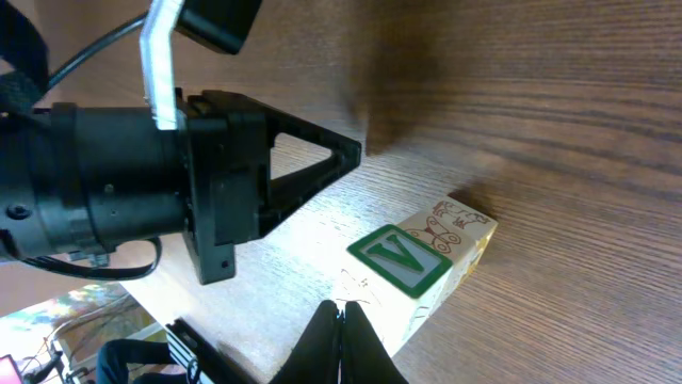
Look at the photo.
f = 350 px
How far away does the spot at pixel column 468, row 35 sit from the point where this was shot? Measure in centimetres.
=> 16
please estimate depth for the spot at pixel column 158, row 275
Measure in centimetres.
=> 53
Which object, the spot at pixel column 604, row 361 or the spot at pixel column 88, row 245, has more distance to the camera?
=> spot at pixel column 604, row 361
